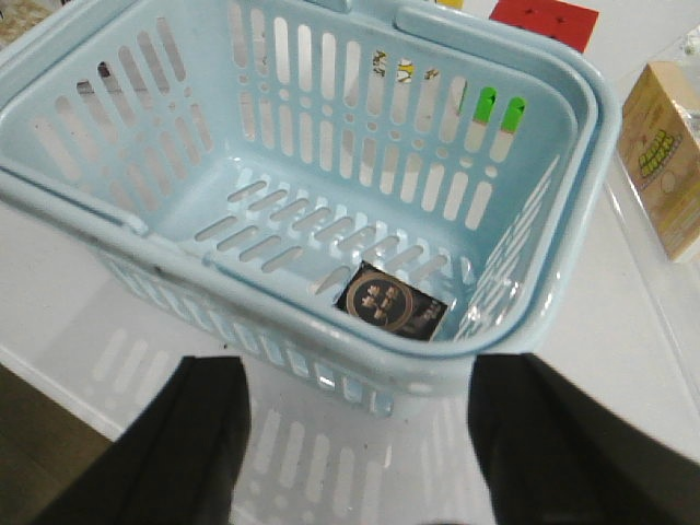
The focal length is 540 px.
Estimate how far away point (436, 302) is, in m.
0.397
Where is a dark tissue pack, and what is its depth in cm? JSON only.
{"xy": [389, 305], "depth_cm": 39.2}
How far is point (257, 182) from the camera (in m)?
0.484
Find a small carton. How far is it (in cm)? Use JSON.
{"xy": [663, 159], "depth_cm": 44.6}
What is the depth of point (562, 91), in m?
0.309
